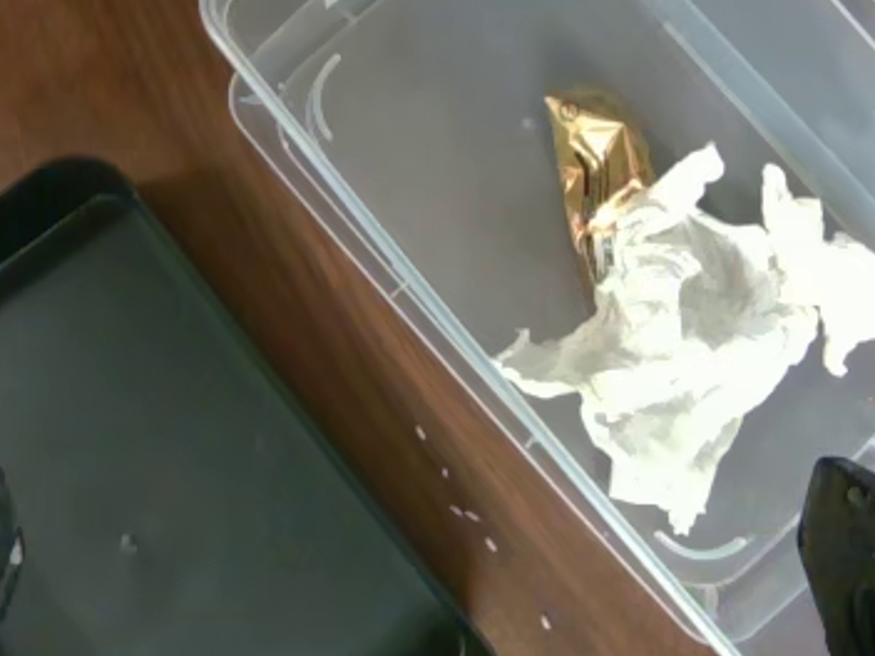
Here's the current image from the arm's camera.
Question: For someone facing the lens head-on, which arm, left or right, could reach the gold wrapper without crossing their body?
Answer: left

Question: Does the gold wrapper fall inside the right half of the frame?
Answer: yes

